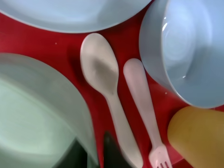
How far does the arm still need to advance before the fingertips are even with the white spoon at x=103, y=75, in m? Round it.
0.06 m

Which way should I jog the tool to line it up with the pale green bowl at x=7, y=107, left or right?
left

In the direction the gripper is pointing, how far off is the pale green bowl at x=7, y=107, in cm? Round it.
3 cm

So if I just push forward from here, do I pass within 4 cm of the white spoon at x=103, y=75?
yes

